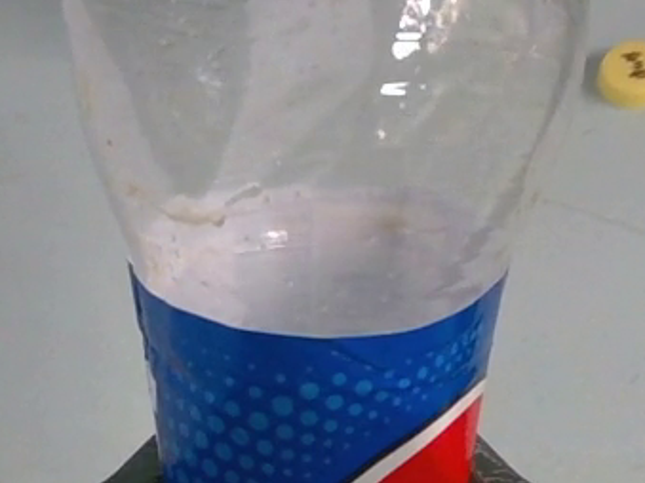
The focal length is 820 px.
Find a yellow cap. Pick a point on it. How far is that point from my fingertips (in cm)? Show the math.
Where the fingertips would meet: pixel (323, 426), depth ≈ 14.9 cm
Yellow cap: pixel (630, 80), depth ≈ 36.9 cm
Ahead = object depth − fingertip depth = 36.9 − 14.9 = 22.0 cm
Right of the fingertips ≈ 13.6 cm
Down from the fingertips ≈ -13.0 cm
Straight-line distance = √(ahead² + right² + down²) = √(22.0² + 13.6² + (-13.0)²) = 28.9 cm
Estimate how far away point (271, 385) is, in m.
0.083
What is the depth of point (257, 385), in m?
0.083
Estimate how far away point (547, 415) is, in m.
0.335
